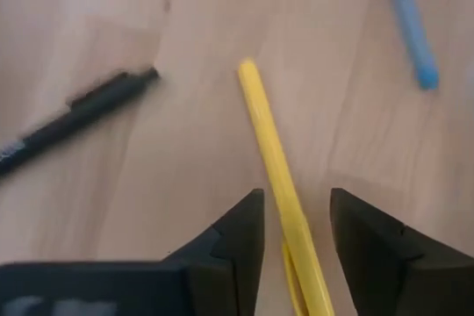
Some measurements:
left or right from the fingertips to the black pen at (105, 99) ... Left
the yellow pen at (298, 241) offset from fingertips ... Right by 0.3 cm, down by 2.3 cm and forward by 0.9 cm
forward reach from the gripper tips to the black pen at (105, 99) ... 3.2 cm
Up/down to aim the fingers at the black pen at (105, 99) (camera frame) ... Up
